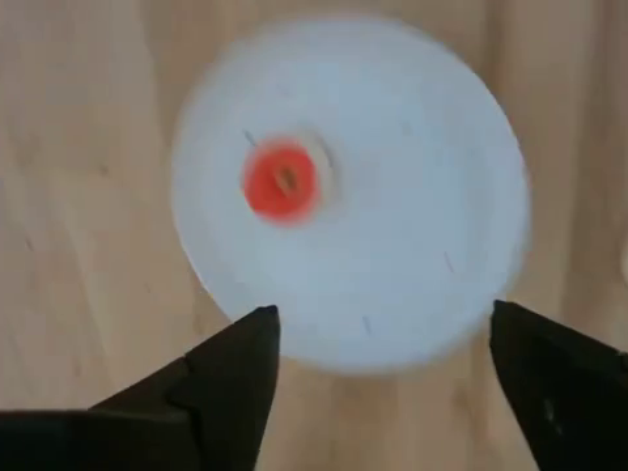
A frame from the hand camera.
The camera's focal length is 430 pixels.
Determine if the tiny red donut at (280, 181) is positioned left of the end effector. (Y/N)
Y

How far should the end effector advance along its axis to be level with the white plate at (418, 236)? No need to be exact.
5 inches along the approach axis.

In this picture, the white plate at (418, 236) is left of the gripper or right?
Right for the white plate at (418, 236).

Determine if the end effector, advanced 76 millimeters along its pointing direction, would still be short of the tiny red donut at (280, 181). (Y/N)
Y

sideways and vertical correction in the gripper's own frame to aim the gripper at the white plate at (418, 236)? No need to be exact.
It's 1 inch right and 1 inch down in the gripper's frame.

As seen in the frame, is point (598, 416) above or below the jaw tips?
In the frame, point (598, 416) is below the jaw tips.

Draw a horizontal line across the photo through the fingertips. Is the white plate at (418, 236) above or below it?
The white plate at (418, 236) appears above the fingertips in the photo.

